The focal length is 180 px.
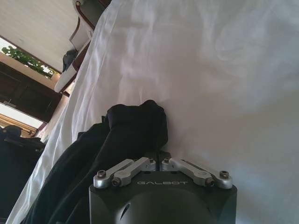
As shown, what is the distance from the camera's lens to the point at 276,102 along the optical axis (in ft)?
0.500

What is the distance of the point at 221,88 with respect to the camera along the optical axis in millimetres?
205

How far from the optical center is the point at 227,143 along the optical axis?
0.165 m

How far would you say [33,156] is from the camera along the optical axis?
2.956m

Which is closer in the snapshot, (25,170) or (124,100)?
(124,100)

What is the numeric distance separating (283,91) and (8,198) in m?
3.220

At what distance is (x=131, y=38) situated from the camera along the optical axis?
50.5 centimetres

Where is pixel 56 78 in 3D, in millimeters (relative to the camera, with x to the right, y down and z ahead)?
(-2698, -1048, 5408)

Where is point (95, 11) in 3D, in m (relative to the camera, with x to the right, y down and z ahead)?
(-0.777, -1.515, 2.690)

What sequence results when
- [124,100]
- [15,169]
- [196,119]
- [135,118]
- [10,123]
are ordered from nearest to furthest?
[196,119]
[135,118]
[124,100]
[15,169]
[10,123]

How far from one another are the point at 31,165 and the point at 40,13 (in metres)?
2.618

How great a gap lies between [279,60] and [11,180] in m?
3.245

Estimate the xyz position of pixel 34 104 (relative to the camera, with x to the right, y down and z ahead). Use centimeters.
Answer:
(-272.6, -23.0, 438.9)

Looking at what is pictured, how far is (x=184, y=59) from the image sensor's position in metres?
0.275

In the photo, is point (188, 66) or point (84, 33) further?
point (84, 33)

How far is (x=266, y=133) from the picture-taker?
145 mm

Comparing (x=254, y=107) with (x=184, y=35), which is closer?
(x=254, y=107)

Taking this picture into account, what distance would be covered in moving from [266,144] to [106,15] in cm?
117.8

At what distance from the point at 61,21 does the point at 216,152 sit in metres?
3.927

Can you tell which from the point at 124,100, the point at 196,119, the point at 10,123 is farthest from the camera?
the point at 10,123

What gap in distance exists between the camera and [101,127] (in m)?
0.294

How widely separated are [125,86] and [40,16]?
12.529 ft

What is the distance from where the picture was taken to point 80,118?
0.471 metres
